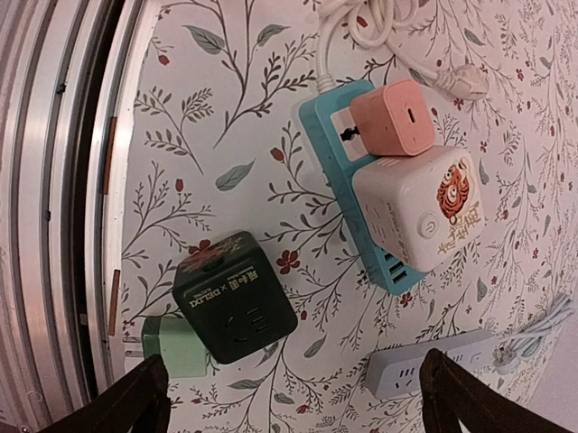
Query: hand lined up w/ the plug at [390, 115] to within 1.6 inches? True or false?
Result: False.
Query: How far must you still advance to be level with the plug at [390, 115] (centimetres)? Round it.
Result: 10 centimetres.
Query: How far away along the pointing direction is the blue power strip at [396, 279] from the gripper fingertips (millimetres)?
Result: 117 millimetres.
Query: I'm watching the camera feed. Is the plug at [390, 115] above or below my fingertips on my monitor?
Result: Above.
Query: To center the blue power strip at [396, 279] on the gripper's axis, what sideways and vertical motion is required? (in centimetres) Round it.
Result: Right 8 centimetres, then down 5 centimetres.
